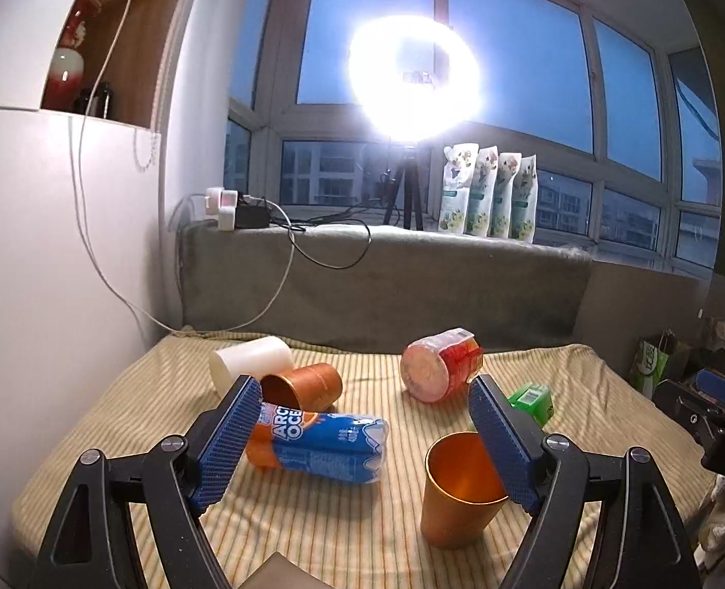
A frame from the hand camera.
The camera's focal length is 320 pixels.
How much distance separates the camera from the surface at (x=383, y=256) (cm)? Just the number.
53.9
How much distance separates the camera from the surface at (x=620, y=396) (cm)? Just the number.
36.1
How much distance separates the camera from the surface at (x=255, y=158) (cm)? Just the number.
114.4
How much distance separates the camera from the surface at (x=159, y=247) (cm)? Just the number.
53.2
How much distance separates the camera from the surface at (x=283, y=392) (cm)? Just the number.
32.9
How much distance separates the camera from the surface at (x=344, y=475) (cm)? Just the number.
23.9
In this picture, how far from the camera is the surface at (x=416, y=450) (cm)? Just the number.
30.8
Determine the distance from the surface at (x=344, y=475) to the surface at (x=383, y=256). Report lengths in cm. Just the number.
37.5
